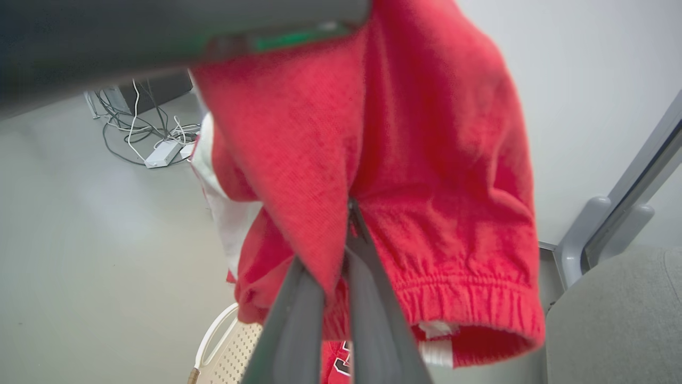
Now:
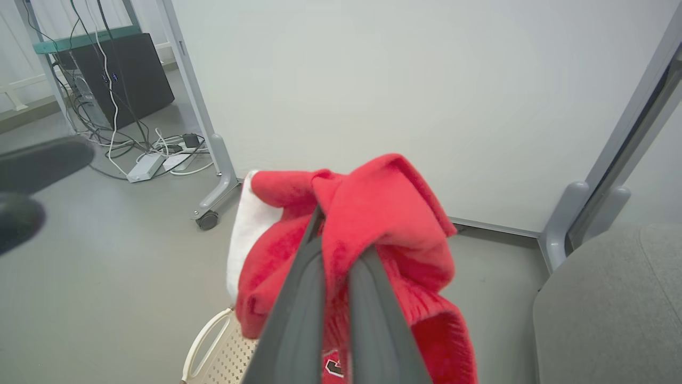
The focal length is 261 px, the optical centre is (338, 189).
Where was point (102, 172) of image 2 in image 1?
[120, 156]
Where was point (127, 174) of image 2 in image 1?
[144, 159]
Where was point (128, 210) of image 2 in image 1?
[144, 195]
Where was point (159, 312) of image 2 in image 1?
[171, 298]
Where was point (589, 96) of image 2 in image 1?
[620, 110]
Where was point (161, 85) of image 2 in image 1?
[180, 73]
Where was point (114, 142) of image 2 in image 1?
[134, 127]
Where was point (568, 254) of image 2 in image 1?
[584, 270]
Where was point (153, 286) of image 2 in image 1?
[166, 271]
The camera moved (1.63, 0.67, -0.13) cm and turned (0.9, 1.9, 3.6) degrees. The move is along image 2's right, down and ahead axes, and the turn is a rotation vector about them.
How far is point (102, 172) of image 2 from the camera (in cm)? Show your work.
Same point in image 1: (120, 156)
Lens distortion: too large to triangulate
Depth by eye ≈ 112.9 cm
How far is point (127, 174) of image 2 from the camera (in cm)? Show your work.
Same point in image 1: (144, 159)
Lens distortion: small
With the camera's turn undone = (144, 159) rotated by (-0.9, -1.9, -3.6) degrees = (129, 175)
Shift in x = 129 − 127 = 2 px, too small to triangulate
Depth by eye ≈ 110.4 cm
